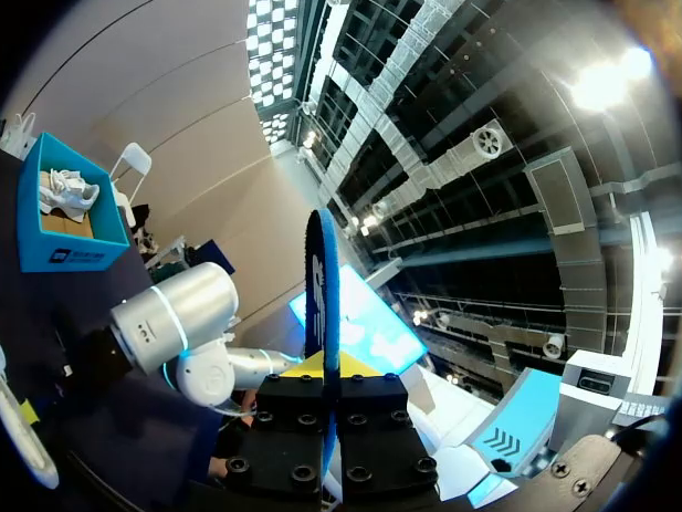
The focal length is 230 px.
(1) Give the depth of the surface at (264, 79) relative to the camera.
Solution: ~4.45 metres.
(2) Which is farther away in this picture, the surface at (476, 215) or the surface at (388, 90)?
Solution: The surface at (476, 215).
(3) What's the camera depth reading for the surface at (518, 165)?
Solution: ~3.08 metres.
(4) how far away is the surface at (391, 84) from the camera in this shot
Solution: ~3.59 metres.
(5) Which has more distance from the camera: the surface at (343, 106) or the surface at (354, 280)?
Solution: The surface at (343, 106).
